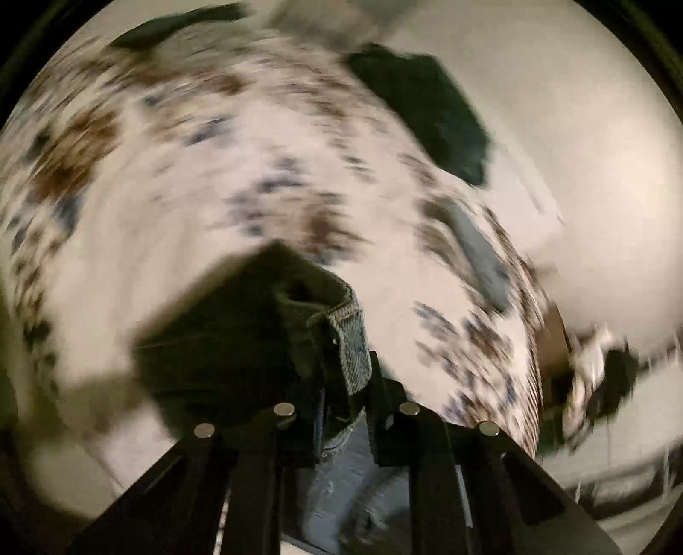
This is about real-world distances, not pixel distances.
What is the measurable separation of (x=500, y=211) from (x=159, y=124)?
1.900 metres

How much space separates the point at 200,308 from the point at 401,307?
0.974ft

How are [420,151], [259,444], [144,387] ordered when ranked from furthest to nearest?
1. [420,151]
2. [144,387]
3. [259,444]

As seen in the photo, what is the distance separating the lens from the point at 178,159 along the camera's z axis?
10.06 inches

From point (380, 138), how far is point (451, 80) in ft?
3.154

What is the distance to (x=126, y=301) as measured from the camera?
18.7 centimetres

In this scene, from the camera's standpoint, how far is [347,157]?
1.683ft

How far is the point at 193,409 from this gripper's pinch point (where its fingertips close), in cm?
16.4

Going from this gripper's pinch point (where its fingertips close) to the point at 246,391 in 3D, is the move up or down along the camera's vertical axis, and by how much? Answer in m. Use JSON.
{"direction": "down", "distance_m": 0.061}

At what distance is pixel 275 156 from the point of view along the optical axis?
1.217 feet

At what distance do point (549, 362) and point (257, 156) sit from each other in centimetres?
237.1

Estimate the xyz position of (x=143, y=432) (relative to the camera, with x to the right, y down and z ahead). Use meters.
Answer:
(-0.179, 0.126, 0.157)

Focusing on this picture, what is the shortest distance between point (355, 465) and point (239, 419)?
14.1 centimetres

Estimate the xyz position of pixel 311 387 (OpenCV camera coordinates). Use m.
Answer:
(-0.012, 0.035, 0.091)

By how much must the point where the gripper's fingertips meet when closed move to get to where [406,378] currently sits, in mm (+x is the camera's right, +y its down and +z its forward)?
(88, 90, 224)

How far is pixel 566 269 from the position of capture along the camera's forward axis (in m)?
1.585

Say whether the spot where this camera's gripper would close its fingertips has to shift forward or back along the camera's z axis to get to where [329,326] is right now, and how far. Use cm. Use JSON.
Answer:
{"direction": "back", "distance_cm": 3.5}

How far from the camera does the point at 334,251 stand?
0.371 meters

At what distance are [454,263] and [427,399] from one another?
1.180 ft

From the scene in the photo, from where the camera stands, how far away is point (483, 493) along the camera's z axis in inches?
1.85

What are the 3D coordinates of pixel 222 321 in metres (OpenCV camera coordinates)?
(-0.120, 0.030, 0.238)

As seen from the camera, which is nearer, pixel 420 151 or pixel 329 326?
pixel 329 326

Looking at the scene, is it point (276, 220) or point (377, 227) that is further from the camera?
point (377, 227)

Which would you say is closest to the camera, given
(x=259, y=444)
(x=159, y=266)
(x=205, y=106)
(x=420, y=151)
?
(x=259, y=444)

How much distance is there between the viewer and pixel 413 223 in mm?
575

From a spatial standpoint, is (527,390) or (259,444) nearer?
(259,444)

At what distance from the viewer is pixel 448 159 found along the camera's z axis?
3.307 feet
